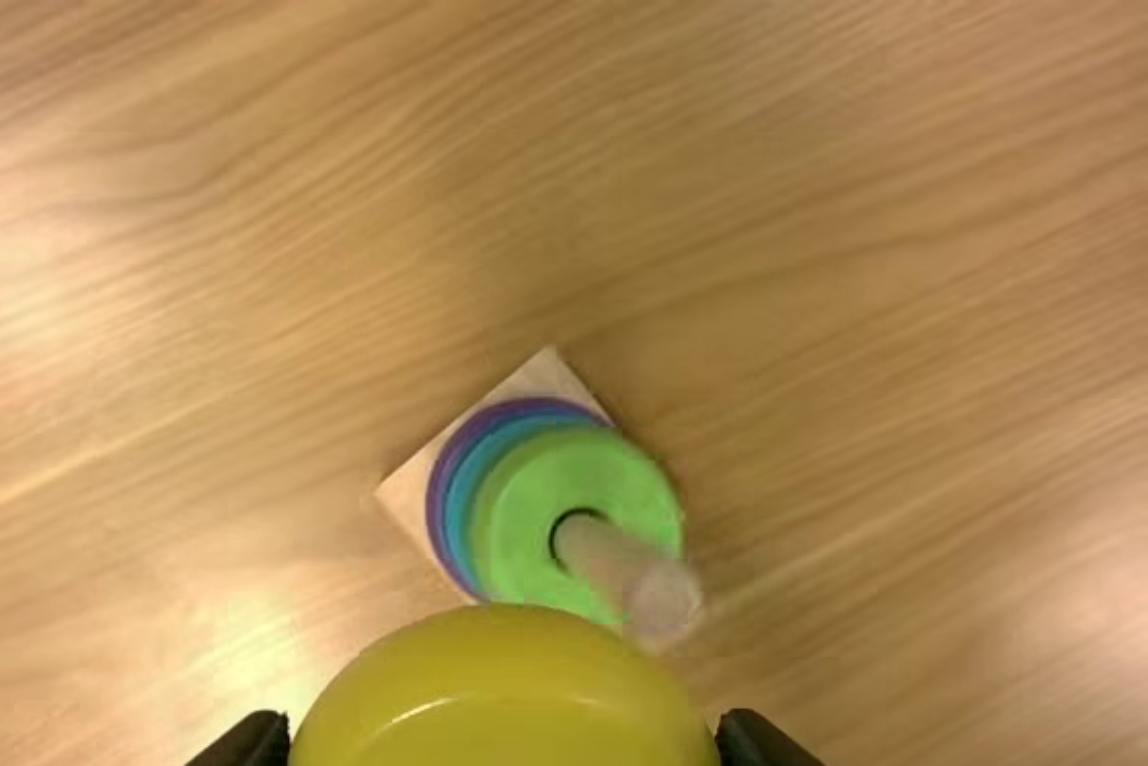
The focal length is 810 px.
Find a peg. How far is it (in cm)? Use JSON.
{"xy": [654, 592], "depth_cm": 13.0}
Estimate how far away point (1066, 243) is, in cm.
32.7
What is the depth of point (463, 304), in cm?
30.6
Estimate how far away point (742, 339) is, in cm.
31.8
